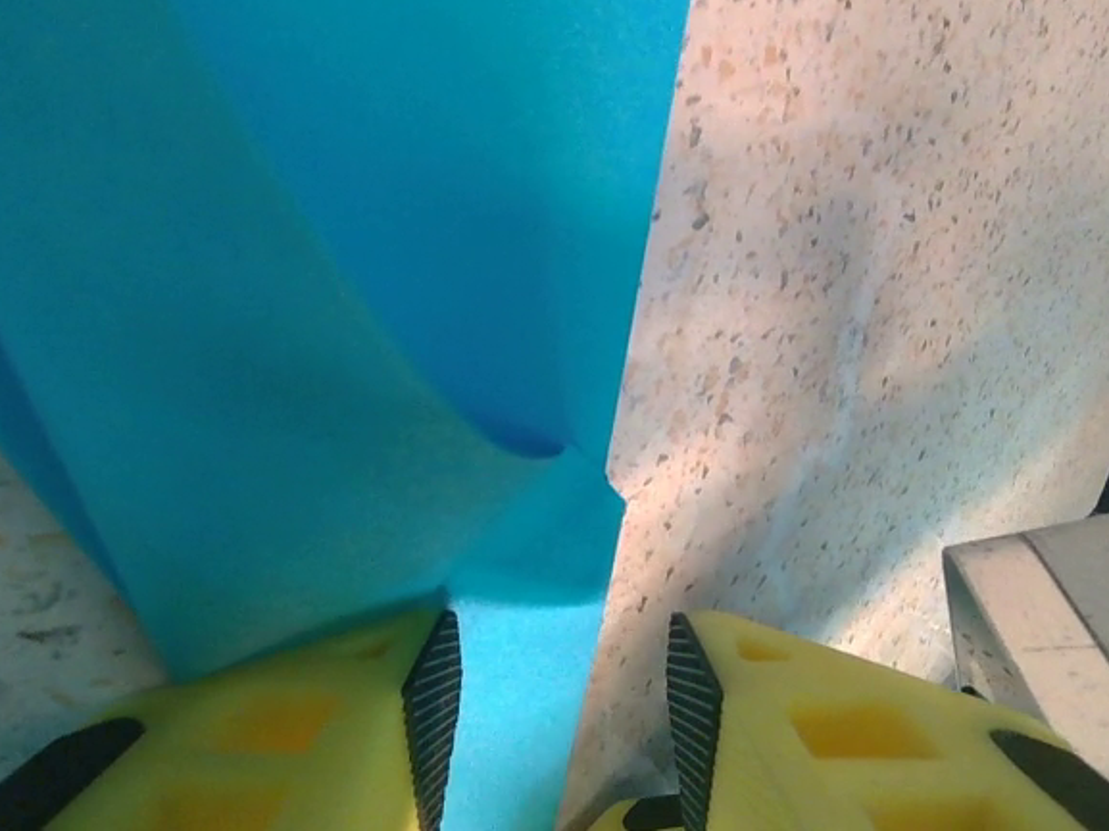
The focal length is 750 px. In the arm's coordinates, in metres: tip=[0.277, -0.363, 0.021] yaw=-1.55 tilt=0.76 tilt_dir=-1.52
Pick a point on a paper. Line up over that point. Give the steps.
Paper: at (358, 254)
Spot straight below the gripper: (520, 610)
Offset right in the image ≈ -0.017 m
Offset up in the image ≈ 0.051 m
Image right, in the arm's axes = (cos(yaw), sin(yaw)) = (cos(-1.55), sin(-1.55)) = (0.021, -1.000)
Image up, in the arm's axes = (-sin(yaw), cos(yaw)) = (1.000, 0.021)
Move = offset right × image right + offset up × image up = -0.017 × (0.021, -1.000) + 0.051 × (1.000, 0.021) = (0.051, 0.018) m
Target = tip + move = (0.277, -0.363) + (0.051, 0.018) = (0.328, -0.345) m
Length of the move = √(0.051² + 0.018²) = 0.054 m
Lined up before the move (within 0.02 m)? 0.054 ≥ 0.02, so no
